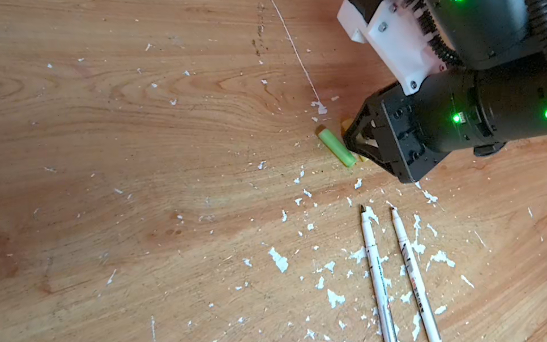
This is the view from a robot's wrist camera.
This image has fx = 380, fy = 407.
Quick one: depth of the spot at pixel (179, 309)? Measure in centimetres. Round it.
28 centimetres
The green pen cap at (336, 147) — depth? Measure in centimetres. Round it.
35 centimetres
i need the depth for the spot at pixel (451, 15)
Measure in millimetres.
179 millimetres
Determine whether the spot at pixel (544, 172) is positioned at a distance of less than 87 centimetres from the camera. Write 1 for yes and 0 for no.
1
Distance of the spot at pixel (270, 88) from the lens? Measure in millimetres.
358 millimetres
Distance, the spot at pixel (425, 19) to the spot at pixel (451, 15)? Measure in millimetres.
78 millimetres
